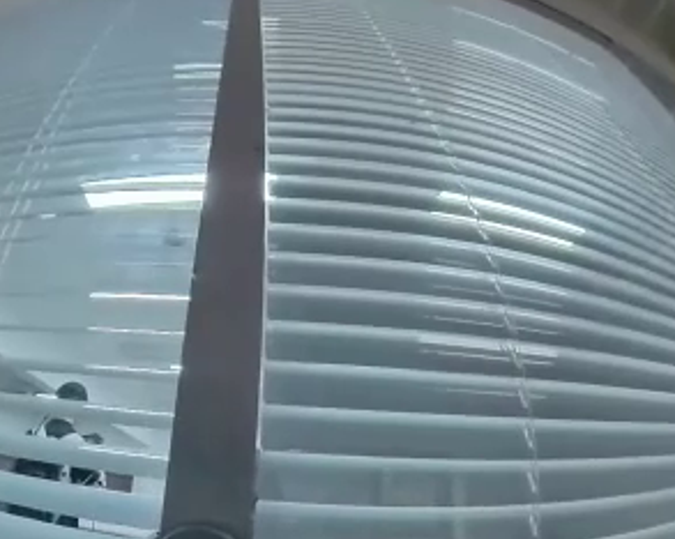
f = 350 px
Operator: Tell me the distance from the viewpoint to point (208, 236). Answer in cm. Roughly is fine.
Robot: 16 cm
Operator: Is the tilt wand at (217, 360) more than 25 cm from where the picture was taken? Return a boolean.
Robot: False
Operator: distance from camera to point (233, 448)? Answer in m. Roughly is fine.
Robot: 0.11 m
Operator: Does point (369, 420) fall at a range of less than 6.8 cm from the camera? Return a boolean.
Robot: False
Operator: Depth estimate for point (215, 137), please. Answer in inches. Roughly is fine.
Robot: 8 in
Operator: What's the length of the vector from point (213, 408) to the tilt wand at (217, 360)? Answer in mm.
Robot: 21 mm
